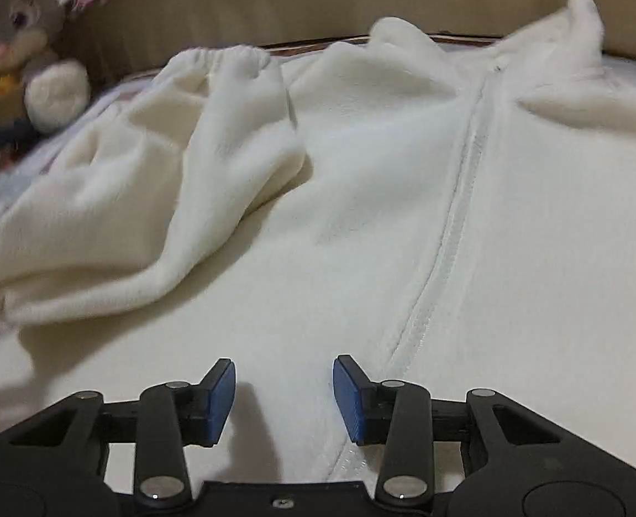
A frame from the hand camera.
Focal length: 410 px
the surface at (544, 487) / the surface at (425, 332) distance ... 107 millimetres
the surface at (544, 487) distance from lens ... 51 millimetres
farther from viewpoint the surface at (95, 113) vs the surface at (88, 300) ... the surface at (95, 113)
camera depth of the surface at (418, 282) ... 174 millimetres
